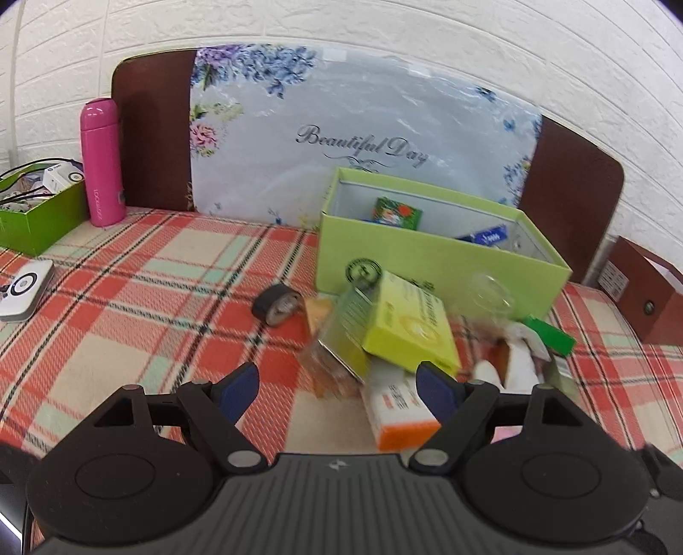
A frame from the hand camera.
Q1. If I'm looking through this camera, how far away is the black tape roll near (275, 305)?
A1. The camera is 27.5cm from the black tape roll near (275, 305).

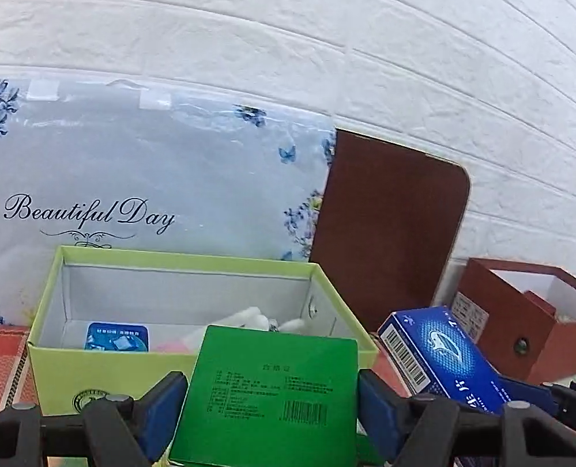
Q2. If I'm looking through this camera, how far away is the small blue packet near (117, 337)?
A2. The camera is 33.1cm from the small blue packet near (117, 337).

